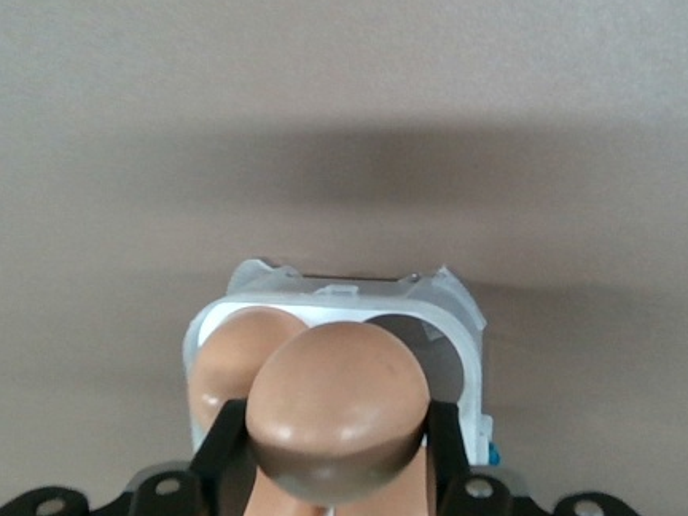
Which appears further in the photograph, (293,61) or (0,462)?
(0,462)

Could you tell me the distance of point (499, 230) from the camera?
21.2 centimetres

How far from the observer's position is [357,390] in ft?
0.47

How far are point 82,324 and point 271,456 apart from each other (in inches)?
6.24

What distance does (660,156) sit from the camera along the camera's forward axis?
191 mm

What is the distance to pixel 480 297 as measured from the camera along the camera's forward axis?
0.722 ft

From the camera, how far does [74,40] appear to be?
0.23 metres

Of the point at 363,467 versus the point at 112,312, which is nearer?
the point at 363,467

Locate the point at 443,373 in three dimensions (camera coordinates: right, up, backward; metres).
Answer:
(0.032, -0.036, -0.197)

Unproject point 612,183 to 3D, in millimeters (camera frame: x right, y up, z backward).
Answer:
(89, 24, -197)

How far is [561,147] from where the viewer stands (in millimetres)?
198

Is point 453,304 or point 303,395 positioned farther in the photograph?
point 453,304

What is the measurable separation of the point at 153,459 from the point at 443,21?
21.7cm

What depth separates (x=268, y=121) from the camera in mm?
223

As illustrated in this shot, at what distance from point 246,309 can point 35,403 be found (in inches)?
5.54

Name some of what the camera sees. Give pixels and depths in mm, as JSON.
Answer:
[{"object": "egg", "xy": [341, 422], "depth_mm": 140}]

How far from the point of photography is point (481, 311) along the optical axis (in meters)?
0.22

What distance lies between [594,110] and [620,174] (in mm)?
23
